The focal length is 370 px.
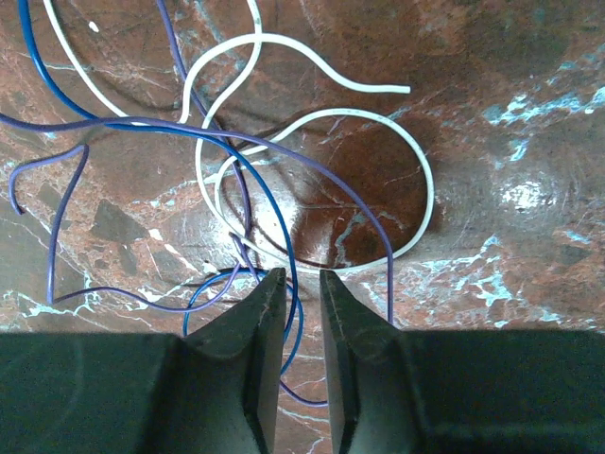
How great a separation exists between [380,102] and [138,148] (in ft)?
0.310

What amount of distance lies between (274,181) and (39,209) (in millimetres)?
124

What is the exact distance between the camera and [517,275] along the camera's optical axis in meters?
0.137

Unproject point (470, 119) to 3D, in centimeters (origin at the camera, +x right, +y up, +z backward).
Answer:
(5.0, 3.3, -11.1)

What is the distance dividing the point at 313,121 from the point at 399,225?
0.160 feet

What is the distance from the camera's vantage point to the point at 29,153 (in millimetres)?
160

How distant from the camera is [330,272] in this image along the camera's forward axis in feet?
0.448

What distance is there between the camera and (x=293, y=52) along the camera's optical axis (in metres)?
0.113

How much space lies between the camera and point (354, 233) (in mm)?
143

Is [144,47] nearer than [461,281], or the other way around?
[144,47]

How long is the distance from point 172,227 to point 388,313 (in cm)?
10.2

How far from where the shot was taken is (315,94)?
11.8 centimetres

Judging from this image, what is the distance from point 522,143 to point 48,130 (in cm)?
17.4

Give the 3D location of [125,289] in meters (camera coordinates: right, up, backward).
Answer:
(-0.096, -0.032, -0.196)

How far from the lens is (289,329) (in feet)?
0.591

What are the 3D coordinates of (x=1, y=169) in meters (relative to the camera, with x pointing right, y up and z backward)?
(-0.140, 0.028, -0.169)

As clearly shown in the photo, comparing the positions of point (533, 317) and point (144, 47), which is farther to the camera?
point (533, 317)

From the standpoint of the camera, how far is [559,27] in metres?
0.095

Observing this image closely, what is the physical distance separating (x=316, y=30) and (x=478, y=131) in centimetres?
5.8

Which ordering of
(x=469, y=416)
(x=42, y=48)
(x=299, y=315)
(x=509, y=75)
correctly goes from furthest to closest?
(x=299, y=315), (x=42, y=48), (x=509, y=75), (x=469, y=416)

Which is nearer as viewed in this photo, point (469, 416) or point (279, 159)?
point (469, 416)

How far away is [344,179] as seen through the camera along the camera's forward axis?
0.132m

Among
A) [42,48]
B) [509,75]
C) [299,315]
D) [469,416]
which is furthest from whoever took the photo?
[299,315]
